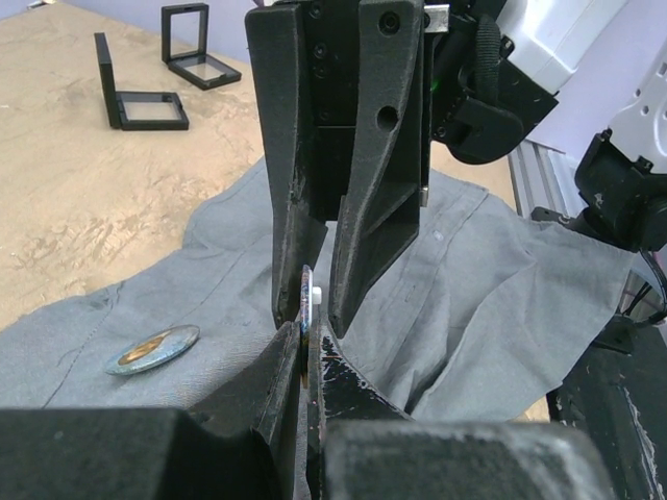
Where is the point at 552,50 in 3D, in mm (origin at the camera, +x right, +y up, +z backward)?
(126, 115, -258)

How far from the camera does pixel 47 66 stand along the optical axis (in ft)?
1.71

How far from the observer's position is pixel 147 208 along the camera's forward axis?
0.39 metres

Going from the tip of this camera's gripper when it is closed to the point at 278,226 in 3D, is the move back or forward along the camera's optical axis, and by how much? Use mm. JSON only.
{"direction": "forward", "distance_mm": 22}

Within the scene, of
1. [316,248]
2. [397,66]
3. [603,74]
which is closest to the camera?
[397,66]

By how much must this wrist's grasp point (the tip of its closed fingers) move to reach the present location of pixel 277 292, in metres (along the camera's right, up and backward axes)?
(-0.012, 0.011, -0.019)

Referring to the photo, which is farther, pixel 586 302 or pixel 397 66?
pixel 586 302

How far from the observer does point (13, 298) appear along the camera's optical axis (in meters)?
0.30

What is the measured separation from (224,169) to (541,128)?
19.19 inches

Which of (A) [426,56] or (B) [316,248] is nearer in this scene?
(A) [426,56]

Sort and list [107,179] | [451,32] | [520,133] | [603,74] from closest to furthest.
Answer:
1. [451,32]
2. [520,133]
3. [107,179]
4. [603,74]

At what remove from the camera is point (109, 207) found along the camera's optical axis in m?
0.38

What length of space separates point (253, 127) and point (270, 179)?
38.7 centimetres

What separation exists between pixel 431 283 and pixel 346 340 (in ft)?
0.34

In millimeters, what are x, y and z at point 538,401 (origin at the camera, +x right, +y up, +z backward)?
(159, -117, -344)

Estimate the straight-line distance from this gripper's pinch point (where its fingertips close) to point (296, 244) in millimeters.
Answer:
38

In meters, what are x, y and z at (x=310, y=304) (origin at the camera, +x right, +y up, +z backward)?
(-0.008, -0.018, -0.150)

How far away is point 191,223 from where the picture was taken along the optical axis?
38.4 cm

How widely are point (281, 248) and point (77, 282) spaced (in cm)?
22.6

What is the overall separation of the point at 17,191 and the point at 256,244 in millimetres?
204

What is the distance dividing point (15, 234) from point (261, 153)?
9.80 inches

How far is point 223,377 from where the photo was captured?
0.29 m

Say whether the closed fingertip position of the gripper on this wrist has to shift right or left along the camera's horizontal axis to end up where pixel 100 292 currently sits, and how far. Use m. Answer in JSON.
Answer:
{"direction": "left", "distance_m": 0.155}

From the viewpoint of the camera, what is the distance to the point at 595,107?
25.24 inches

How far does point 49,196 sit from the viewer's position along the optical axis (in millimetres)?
374

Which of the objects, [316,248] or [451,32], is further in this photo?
[451,32]

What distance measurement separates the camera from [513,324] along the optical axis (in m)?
0.37
